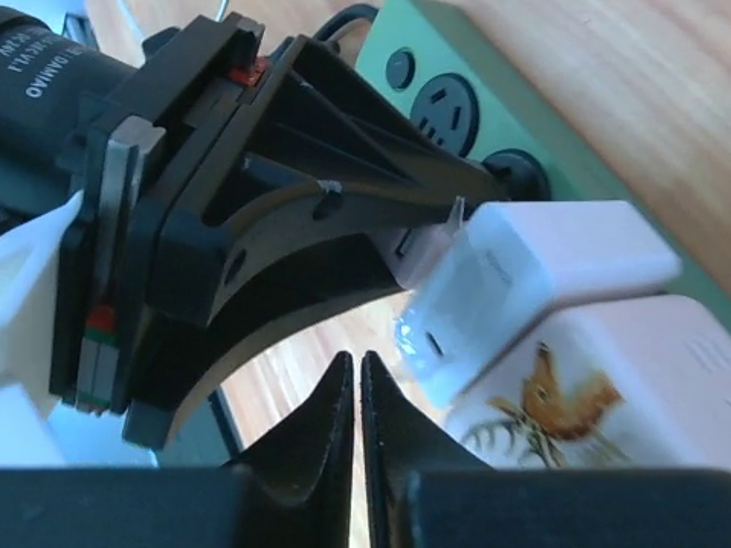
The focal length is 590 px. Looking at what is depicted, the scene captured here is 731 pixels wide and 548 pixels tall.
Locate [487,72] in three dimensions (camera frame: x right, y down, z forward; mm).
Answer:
(46, -75, 222)

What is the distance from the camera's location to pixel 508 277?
0.137 meters

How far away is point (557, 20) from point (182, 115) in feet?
0.529

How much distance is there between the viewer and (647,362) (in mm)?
118

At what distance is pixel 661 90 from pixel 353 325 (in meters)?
0.186

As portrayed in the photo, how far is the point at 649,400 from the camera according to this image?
112 millimetres

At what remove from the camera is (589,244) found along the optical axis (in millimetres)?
142

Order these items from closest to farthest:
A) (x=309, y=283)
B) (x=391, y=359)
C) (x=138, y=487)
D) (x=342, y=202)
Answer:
(x=138, y=487) < (x=342, y=202) < (x=309, y=283) < (x=391, y=359)

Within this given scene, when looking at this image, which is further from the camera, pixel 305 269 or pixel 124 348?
pixel 305 269

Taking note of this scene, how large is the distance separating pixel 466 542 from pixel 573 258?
11.2 centimetres

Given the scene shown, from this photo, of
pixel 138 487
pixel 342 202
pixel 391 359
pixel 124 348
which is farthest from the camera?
pixel 391 359

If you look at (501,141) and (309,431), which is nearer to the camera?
(309,431)

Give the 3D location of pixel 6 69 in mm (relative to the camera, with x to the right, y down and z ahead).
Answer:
(-77, -44, 126)

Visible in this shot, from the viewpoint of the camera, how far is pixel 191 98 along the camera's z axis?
13.3cm

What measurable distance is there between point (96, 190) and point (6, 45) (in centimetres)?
5.5

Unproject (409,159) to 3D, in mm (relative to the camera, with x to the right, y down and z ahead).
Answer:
(13, -34, 177)

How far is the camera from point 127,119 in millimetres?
102

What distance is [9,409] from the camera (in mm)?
83

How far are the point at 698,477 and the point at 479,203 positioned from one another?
145mm

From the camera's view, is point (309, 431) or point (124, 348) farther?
point (124, 348)

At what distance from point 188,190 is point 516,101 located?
0.146 m

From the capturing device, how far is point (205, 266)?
0.332 feet

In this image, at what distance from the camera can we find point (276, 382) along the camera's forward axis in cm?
38.0
